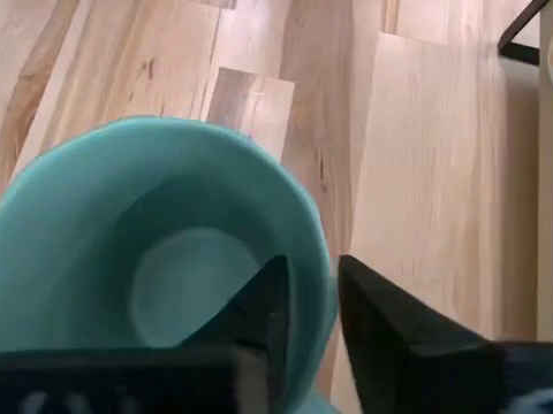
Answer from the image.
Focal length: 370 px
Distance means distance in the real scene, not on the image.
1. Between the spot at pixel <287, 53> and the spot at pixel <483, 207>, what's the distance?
14.1 cm
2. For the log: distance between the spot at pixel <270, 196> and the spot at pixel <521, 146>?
17.8 cm
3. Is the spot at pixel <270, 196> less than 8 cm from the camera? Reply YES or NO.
NO
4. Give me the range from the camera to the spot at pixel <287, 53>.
21.8 cm
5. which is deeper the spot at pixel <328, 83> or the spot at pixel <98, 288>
the spot at pixel <328, 83>
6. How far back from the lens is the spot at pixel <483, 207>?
20.4 cm
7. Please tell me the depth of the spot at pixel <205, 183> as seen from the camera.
13.2 cm
